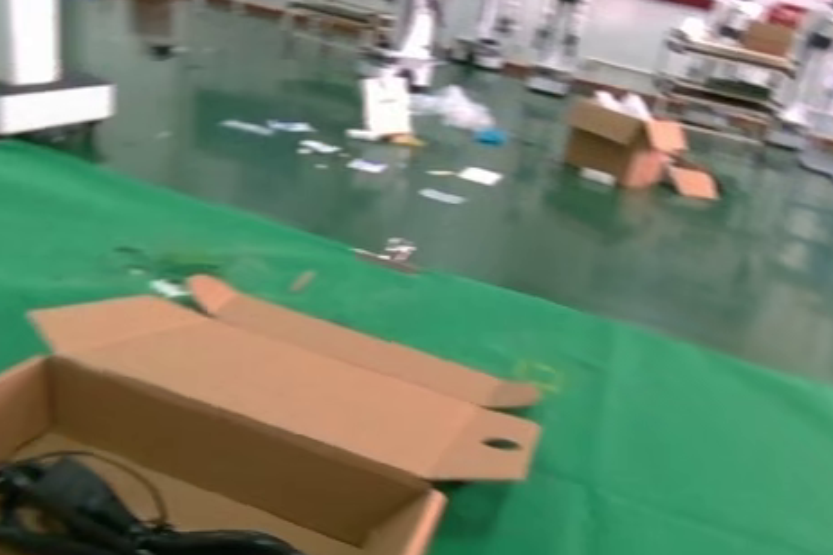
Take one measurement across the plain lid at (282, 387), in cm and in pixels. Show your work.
Physical size ~ 32.1 cm
Endpoints: (48, 310), (527, 468)
Size in pixels = sqrt((527 - 48)**2 + (468 - 310)**2) = 504 px
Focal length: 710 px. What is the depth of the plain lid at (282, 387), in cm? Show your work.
Depth = focal length * physical size / size in pixels = 710 * 32.1 / 504 = 45.2 cm
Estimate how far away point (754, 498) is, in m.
0.50
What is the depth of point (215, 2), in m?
6.26
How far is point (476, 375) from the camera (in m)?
0.57
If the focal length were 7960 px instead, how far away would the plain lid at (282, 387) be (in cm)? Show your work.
Depth = focal length * physical size / size in pixels = 7960 * 32.1 / 504 = 507.0 cm
